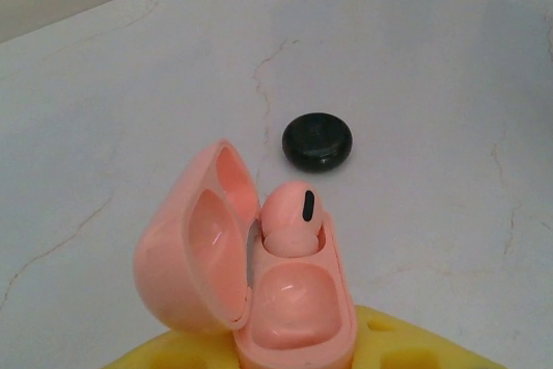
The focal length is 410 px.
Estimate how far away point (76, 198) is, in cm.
28.0
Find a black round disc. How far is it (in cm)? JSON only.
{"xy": [318, 137], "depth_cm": 28.4}
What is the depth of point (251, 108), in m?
0.34
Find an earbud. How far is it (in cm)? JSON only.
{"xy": [293, 212], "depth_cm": 9.3}
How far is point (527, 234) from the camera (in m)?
0.24
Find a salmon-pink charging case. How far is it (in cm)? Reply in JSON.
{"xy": [293, 319], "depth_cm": 7.1}
